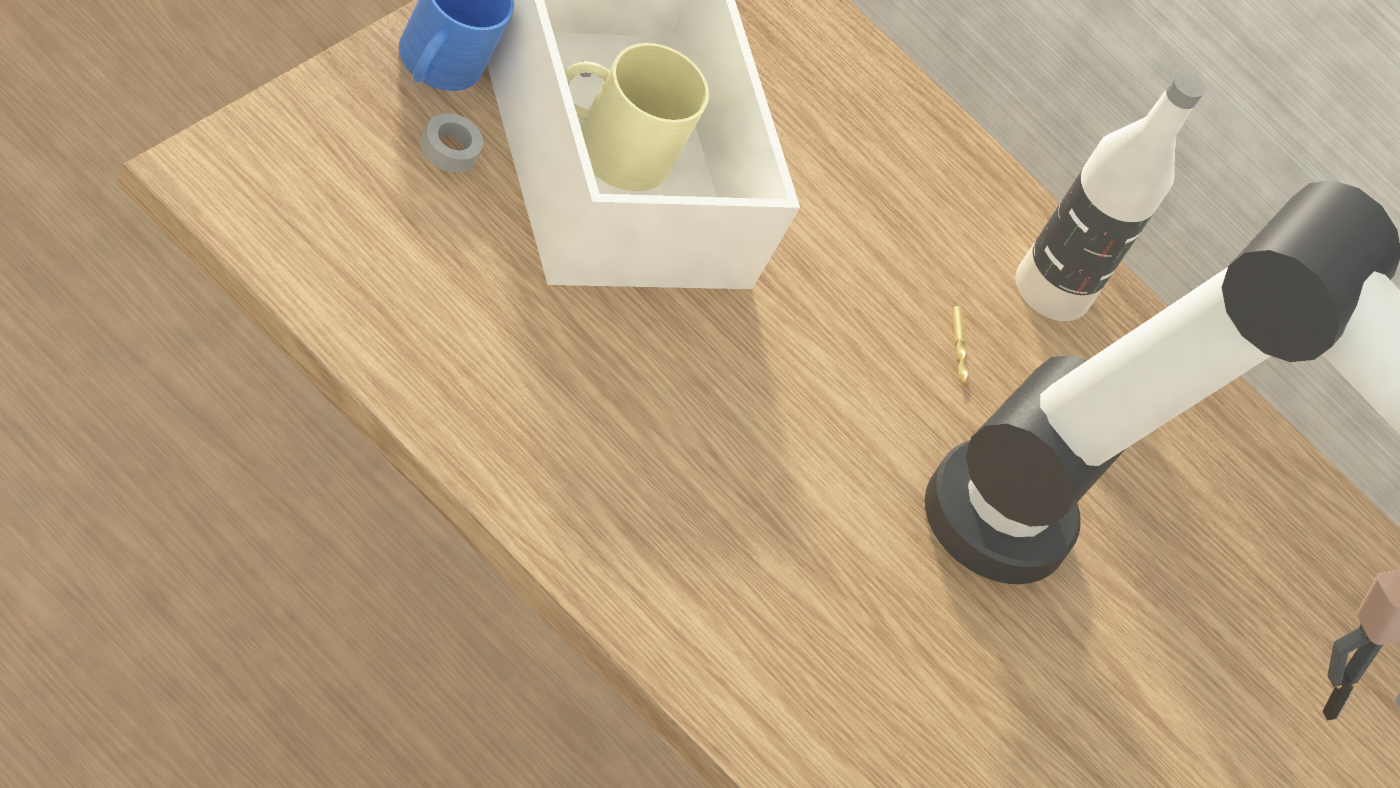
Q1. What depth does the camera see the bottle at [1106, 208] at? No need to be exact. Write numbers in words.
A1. Four hundred thirty-nine centimetres

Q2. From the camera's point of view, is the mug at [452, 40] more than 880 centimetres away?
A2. No

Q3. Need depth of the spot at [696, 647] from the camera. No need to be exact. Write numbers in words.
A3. Four hundred thirteen centimetres

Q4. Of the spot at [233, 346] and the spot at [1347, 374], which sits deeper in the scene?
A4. The spot at [233, 346]

